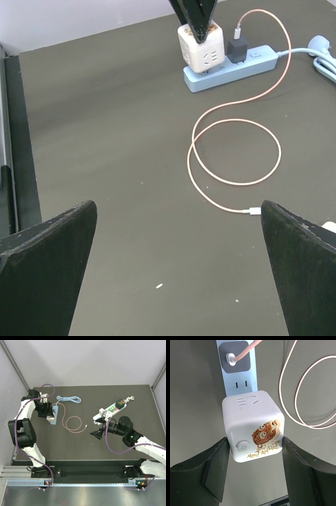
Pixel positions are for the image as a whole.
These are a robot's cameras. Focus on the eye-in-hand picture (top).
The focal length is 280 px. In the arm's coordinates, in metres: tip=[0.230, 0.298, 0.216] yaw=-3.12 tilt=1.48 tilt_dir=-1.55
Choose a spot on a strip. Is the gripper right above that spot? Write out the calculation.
Strip: pixel (241, 66)
Going straight down, the gripper lands at: (182, 287)
Error right in the picture: about 0.103 m
Error up in the picture: about 0.355 m
Picture right, in the arm's axes = (cos(yaw), sin(yaw)) = (cos(-3.12), sin(-3.12)) = (-1.000, -0.022)
Picture up, in the arm's axes = (-sin(yaw), cos(yaw)) = (0.022, -1.000)
Move = error right * picture right + error up * picture up = 0.103 * (-1.000, -0.022) + 0.355 * (0.022, -1.000) = (-0.095, -0.357) m
Target = tip + move = (0.230, 0.298) + (-0.095, -0.357) = (0.135, -0.059) m
Length of the move = sqrt((-0.095)^2 + (-0.357)^2) = 0.369 m
Lined up (within 0.02 m)? 0.369 >= 0.02, so no
